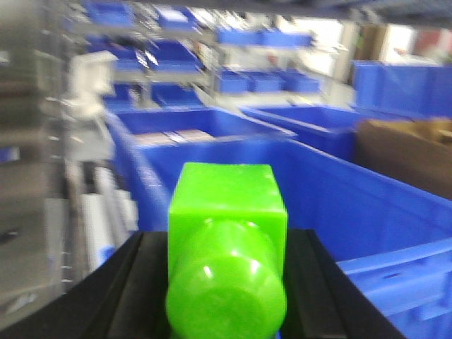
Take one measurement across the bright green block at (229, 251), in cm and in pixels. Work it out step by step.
Actual size ≈ 3.1 cm
Edges: (169, 250), (284, 252)
Size in the image = √((284 − 169)² + (252 − 250)²) = 115 px
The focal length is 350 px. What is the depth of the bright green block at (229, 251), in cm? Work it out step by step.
Distance = focal length × actual size / size in the image = 350 × 3.1 / 115 = 9.4 cm
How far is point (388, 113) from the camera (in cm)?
107.5
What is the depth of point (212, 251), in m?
0.084
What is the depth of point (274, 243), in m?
0.094
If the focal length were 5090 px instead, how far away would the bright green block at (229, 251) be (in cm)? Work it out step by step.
Distance = focal length × actual size / size in the image = 5090 × 3.1 / 115 = 137.2 cm
